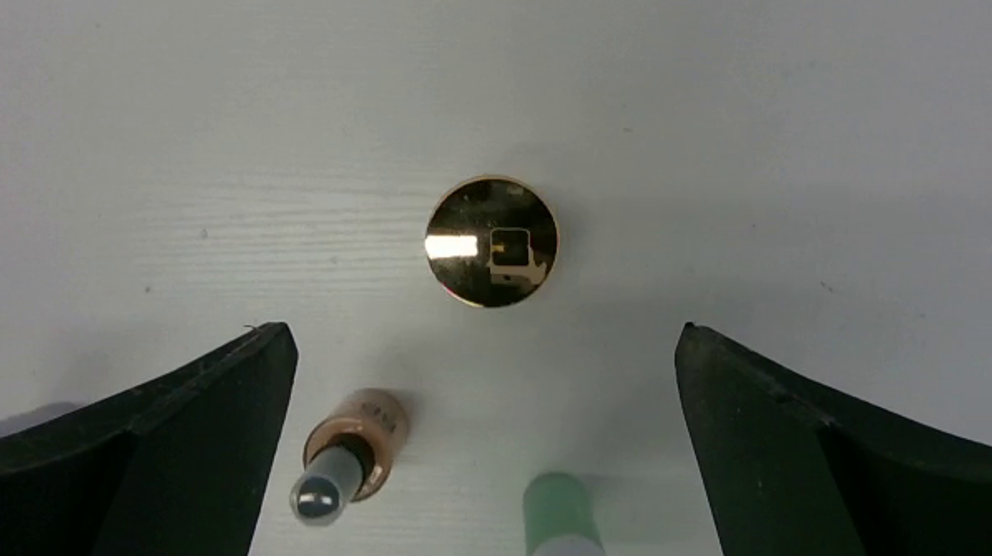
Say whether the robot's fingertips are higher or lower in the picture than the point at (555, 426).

higher

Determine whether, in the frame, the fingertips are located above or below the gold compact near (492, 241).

below

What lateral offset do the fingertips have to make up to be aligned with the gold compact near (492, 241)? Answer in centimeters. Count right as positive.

0.4

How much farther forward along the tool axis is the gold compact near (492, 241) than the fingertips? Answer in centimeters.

9.5

